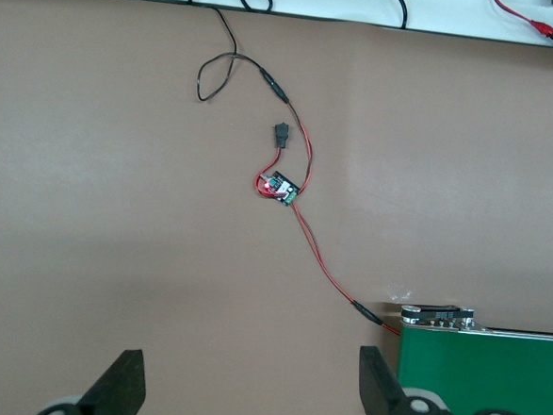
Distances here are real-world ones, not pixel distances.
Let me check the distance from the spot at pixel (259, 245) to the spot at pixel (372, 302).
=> Just about 20.7 cm.
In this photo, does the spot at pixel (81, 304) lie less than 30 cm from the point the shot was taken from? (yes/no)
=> no
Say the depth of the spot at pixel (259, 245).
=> 58.8 cm or so.
